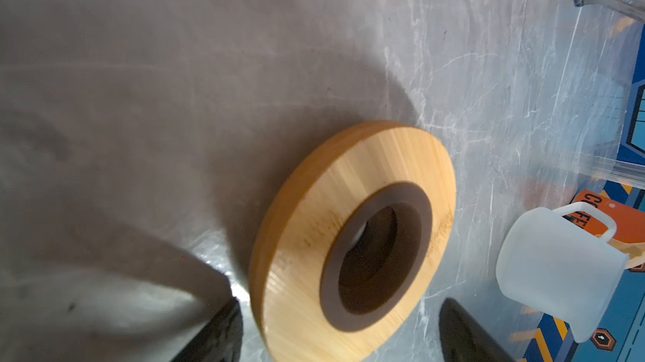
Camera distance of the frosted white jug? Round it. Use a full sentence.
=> The camera depth at the frosted white jug is 24 cm.
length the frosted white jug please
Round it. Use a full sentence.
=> The estimated length of the frosted white jug is 13 cm.
